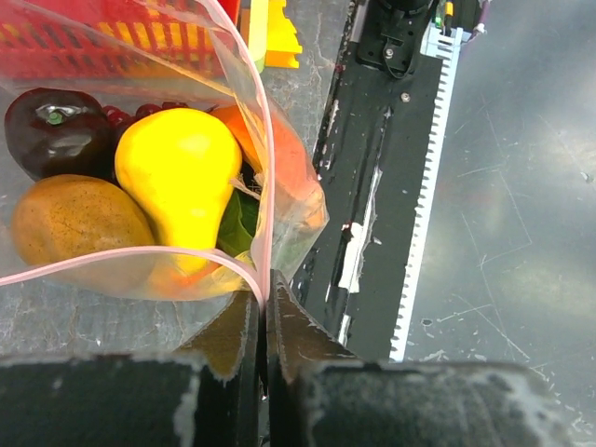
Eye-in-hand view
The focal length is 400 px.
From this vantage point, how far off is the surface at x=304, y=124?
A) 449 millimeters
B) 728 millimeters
A

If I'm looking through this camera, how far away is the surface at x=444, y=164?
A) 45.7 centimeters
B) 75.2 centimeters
A

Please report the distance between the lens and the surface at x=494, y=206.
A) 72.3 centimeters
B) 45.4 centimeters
B

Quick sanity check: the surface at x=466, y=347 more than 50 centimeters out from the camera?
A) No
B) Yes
A

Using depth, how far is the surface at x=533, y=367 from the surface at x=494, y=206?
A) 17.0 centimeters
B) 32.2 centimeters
A

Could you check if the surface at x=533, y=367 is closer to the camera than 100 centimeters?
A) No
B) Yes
B

